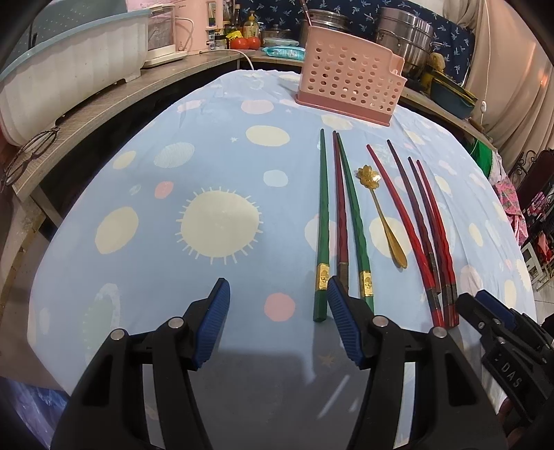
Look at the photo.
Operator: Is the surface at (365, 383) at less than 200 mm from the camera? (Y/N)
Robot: Y.
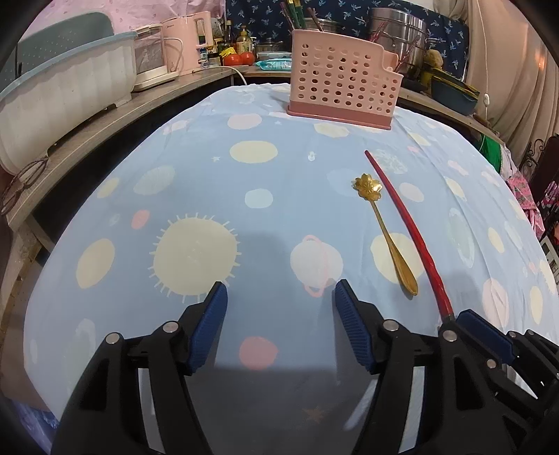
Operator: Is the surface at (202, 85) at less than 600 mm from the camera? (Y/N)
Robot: Y.
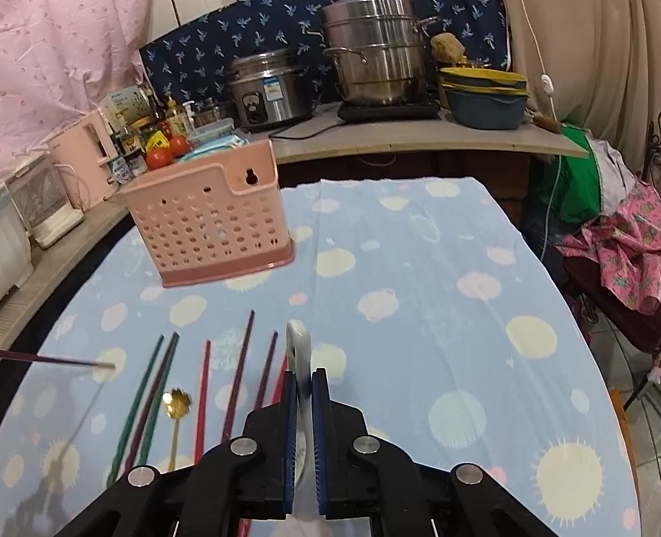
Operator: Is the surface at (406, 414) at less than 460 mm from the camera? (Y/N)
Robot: Y.
